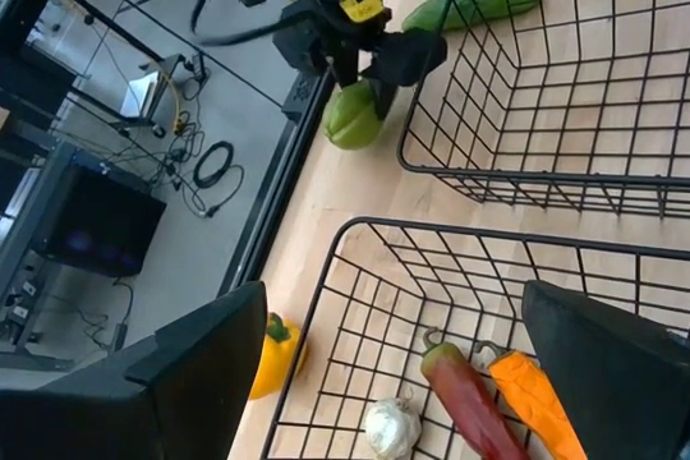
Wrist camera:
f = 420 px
Prompt: For someone standing behind the camera and looking the same way, is the orange pepper at [534, 399] to their right or left?
A: left B: right
Response: B

Prompt: In the camera's view, which direction should the gripper travel to get farther from the orange pepper at [534, 399], left or right?
A: right B: left
Response: B

Prompt: Hooking the red pepper at [474, 396] and towing it leftward across the picture would take it which way, toward the centre or away from the centre?
A: toward the centre B: away from the centre
Response: A

